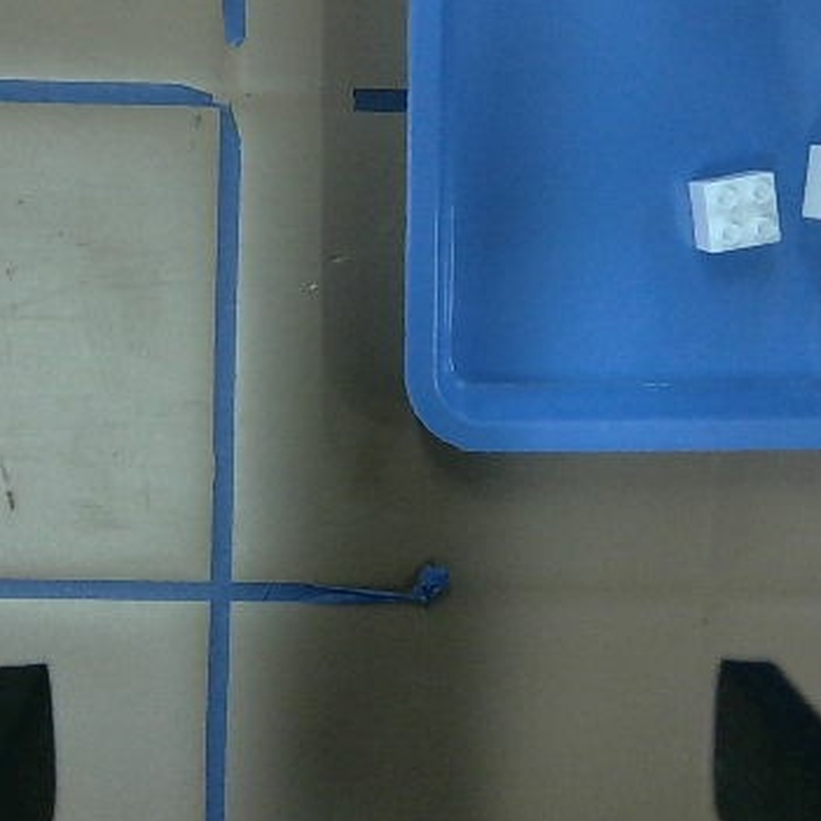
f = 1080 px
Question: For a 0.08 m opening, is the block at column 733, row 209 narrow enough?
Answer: Yes

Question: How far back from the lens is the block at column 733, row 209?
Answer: Around 0.489 m

